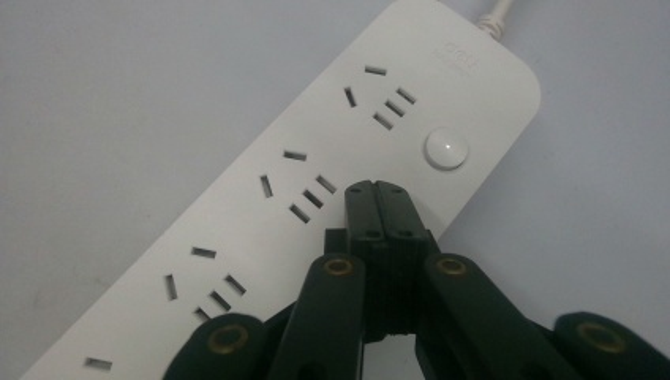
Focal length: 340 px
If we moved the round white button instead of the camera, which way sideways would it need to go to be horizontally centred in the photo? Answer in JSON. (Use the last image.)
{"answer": "left"}
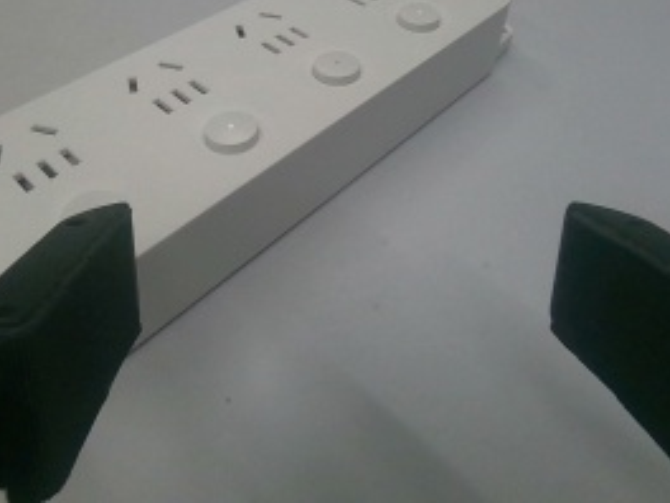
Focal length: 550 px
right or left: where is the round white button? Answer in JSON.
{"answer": "left"}
